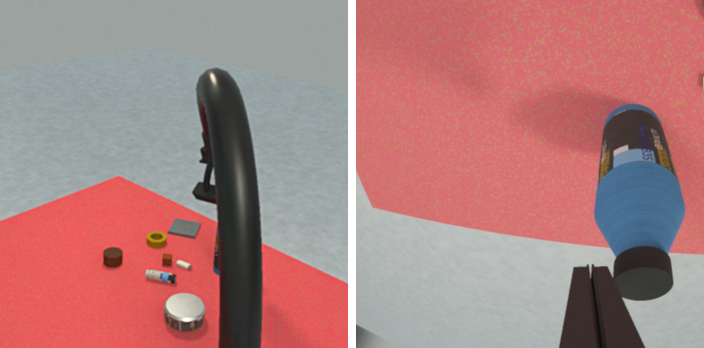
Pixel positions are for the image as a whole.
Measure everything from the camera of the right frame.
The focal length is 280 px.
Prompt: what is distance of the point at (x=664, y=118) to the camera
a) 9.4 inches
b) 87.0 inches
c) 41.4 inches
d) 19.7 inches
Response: a

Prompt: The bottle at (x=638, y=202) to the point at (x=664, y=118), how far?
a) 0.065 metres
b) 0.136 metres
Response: b

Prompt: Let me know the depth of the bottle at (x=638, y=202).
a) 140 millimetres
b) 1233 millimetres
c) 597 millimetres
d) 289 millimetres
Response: a

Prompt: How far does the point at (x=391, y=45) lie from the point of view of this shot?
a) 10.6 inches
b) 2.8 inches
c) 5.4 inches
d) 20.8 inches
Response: a

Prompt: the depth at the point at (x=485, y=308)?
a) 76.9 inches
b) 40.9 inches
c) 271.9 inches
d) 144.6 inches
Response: a

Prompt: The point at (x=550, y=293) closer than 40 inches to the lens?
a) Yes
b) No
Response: b

